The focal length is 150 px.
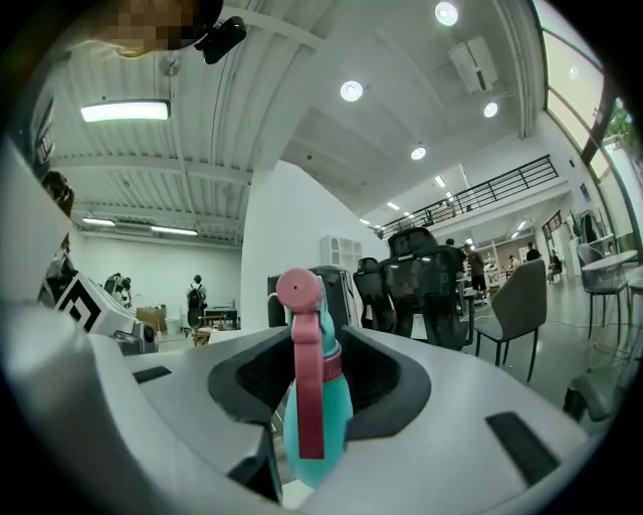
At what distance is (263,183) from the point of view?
5.440 feet

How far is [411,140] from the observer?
4.075 m

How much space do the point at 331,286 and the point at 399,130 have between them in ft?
18.491

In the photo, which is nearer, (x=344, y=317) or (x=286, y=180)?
(x=344, y=317)

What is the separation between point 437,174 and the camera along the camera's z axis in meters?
4.477

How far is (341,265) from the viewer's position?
2.837m

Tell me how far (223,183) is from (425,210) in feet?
21.314

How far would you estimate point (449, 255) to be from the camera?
651 mm

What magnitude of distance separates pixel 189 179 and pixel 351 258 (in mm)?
3234

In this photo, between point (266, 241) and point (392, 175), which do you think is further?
point (392, 175)

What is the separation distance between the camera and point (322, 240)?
115.60 inches

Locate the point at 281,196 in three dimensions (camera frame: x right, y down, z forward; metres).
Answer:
(-0.725, -1.042, 2.576)

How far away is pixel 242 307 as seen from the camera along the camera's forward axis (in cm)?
129.7

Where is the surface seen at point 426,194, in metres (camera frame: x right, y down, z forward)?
(4.502, -2.592, 5.540)

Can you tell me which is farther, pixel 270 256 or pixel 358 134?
pixel 358 134

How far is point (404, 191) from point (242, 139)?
243.56 inches

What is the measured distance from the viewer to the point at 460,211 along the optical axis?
4.077 m

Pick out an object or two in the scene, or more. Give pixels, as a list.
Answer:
- round nozzle (298,286)
- long trigger (307,387)
- spray bottle (323,427)
